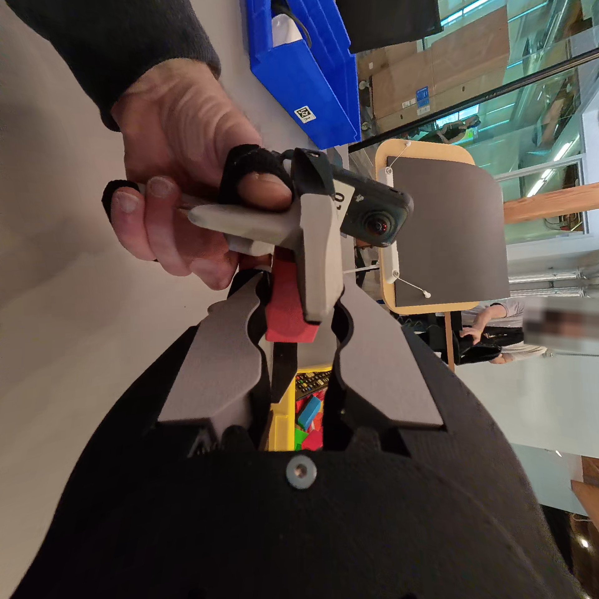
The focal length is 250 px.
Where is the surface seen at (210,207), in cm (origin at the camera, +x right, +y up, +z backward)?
(-3.5, 3.6, -9.9)

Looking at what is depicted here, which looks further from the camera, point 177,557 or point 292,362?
point 292,362

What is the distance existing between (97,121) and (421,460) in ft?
1.080

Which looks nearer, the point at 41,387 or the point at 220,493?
the point at 220,493

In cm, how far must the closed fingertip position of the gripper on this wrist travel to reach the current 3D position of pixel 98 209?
19.9

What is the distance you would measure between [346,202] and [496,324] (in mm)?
2223

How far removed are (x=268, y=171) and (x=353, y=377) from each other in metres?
0.092

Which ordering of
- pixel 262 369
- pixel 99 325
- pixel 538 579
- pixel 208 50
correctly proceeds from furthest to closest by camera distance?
1. pixel 99 325
2. pixel 208 50
3. pixel 262 369
4. pixel 538 579

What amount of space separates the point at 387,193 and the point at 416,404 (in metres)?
0.164

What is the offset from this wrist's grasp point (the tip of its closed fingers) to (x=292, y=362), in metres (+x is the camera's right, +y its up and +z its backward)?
(-0.005, -0.055, -0.005)

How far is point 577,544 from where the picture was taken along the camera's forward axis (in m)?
4.880

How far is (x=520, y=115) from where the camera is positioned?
4051 mm

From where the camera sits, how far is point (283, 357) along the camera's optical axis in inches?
6.22

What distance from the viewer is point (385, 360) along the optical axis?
0.261 ft

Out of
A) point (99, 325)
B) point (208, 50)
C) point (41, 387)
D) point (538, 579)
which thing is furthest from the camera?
point (99, 325)

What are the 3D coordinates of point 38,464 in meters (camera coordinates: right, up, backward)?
(-0.185, -0.117, -0.178)

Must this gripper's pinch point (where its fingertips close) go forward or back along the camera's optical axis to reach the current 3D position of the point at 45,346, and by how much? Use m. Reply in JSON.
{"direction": "forward", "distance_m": 0.033}

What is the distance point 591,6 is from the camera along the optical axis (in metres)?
3.188

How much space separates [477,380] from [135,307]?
16.276 feet

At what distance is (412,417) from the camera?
2.51 inches

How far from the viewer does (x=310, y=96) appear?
1.510 feet

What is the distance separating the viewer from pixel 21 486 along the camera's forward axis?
17.0 centimetres

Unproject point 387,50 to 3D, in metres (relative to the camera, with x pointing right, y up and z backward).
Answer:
(1.184, 3.346, -3.376)

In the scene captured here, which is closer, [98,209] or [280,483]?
[280,483]

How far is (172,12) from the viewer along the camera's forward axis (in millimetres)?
134

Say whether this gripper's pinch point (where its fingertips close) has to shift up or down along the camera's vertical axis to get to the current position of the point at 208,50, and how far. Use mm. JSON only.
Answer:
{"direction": "up", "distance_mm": 136}

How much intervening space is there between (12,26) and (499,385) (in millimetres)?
5145
